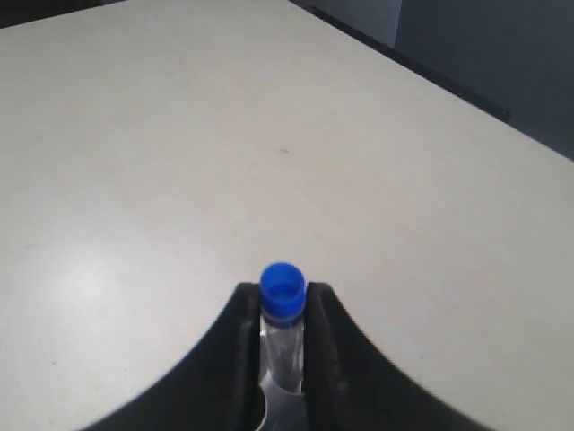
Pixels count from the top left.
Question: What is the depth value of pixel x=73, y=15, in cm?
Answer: Pixel x=73, y=15 sits about 58.3 cm away.

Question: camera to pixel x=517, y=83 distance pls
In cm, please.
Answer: It's roughly 71.0 cm from the lens.

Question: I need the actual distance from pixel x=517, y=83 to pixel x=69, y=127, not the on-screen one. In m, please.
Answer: Around 0.651 m, point to point.

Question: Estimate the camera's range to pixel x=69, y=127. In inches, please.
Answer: I'd estimate 16.1 in.

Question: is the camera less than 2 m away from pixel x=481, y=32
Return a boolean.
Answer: True

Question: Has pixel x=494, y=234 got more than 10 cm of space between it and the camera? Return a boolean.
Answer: True

